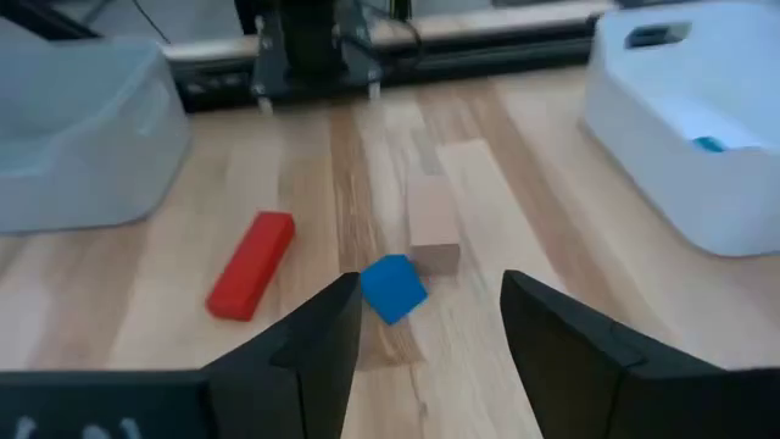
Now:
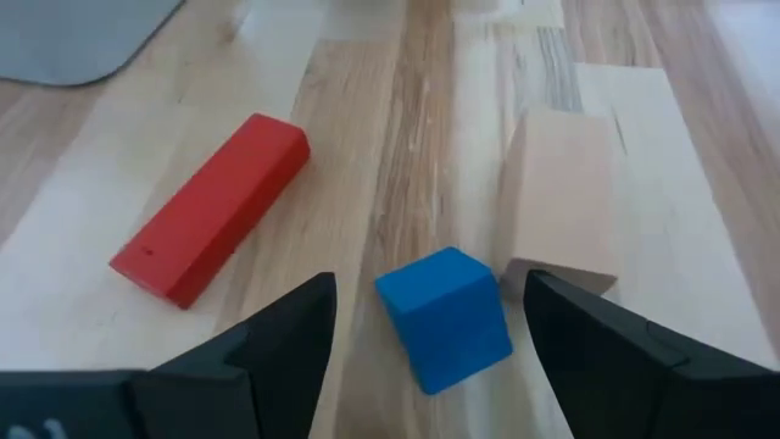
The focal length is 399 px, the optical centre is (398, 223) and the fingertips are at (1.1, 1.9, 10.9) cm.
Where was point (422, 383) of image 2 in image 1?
[386, 320]
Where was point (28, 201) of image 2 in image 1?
[130, 289]
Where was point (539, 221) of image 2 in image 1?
[423, 227]
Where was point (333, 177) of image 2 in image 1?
[311, 236]
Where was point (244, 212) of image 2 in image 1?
[269, 262]
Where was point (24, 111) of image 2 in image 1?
[104, 243]
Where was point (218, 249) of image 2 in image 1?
[260, 284]
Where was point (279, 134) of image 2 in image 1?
[278, 219]
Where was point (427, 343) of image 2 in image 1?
[383, 295]
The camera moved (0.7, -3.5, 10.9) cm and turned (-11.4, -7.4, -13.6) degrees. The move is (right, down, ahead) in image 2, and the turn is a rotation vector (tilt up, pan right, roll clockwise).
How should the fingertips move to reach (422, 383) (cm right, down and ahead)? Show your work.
Same point in image 1: (386, 320)
Lens distortion: small
Corrected for the turn = (386, 320) rotated by (11.4, 7.4, 13.6) degrees = (424, 240)
Parallax in y = 240 − 383 = -143 px
Pixels from centre = 240 − 223 = 17 px
Depth = (focal length × move down − pixels from centre × move ahead) / parallax = (399 × (-3.5) − 17 × 10.9) / (-143) = (-1396.5 − 185.3) / (-143) = -1581.8 / (-143) = 11.1 cm
Right of the camera = (x − centre x) × depth / focal length = (422 − 398) × 11.1 / 399 = 0.7 cm
Down from the camera = (y − centre y) × depth / focal length = (383 − 223) × 11.1 / 399 = 4.5 cm
Offset = (right, down, depth) − fingertips = (0.7, 4.5, 11.1) − (1.1, 1.9, 10.9) = (-0.4, 2.6, 0.2) cm
Would the fingertips close on that exact spot? no
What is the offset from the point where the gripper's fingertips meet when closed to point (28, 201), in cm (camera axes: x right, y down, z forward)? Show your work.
Same point in image 1: (130, 289)
Lens distortion: small
Corrected for the turn = (130, 289) rotated by (11.4, 7.4, 13.6) degrees = (200, 153)
Parallax in x = 200 − 28 = 172 px
Pixels from centre = 200 − 398 = -198 px
Depth = (focal length × move right − pixels from centre × move ahead) / parallax = (399 × 0.7 − (-198) × 10.9) / 172 = (279.3 − (-2158.2)) / 172 = 2437.5 / 172 = 14.2 cm
Right of the camera ≈ -13.4 cm
Down from the camera ≈ -0.8 cm
Offset = (right, down, depth) − fingertips = (-13.4, -0.8, 14.2) − (1.1, 1.9, 10.9) = (-14.5, -2.7, 3.3) cm
Would the fingertips close on that exact spot? no
